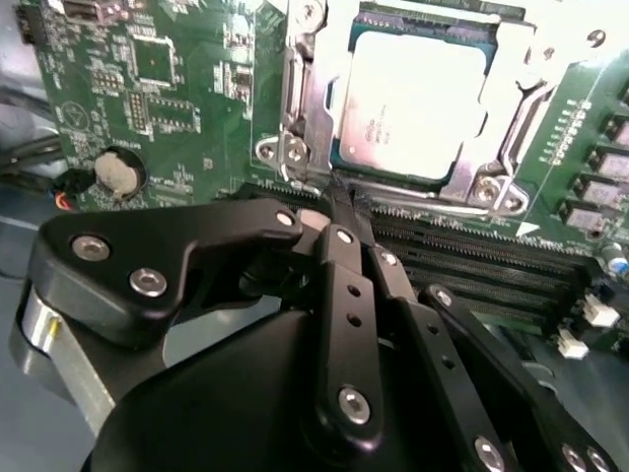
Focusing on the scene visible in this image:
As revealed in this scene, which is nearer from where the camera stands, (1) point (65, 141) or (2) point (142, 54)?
(2) point (142, 54)

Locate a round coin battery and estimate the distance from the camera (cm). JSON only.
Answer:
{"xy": [120, 173], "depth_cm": 17.1}

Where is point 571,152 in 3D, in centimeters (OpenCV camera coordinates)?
(8.5, -2.7, 13.3)

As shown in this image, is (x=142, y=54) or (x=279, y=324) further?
(x=142, y=54)

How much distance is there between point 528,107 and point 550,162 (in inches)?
0.97

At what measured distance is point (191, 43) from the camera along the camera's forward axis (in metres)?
0.138

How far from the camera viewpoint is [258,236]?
3.97 inches

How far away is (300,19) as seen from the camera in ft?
0.401

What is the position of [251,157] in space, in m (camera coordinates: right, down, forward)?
(-0.025, -0.031, 0.160)

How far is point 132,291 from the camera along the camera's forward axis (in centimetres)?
6.8

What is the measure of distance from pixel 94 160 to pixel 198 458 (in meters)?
0.163

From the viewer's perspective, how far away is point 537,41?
113 millimetres

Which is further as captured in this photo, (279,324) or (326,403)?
(279,324)

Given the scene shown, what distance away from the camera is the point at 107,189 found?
18.1 centimetres

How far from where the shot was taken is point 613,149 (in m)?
0.126

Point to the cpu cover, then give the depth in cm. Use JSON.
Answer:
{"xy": [313, 86], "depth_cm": 13.2}

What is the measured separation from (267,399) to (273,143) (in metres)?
0.108

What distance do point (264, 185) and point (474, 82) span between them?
86 mm

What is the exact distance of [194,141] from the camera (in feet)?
0.529
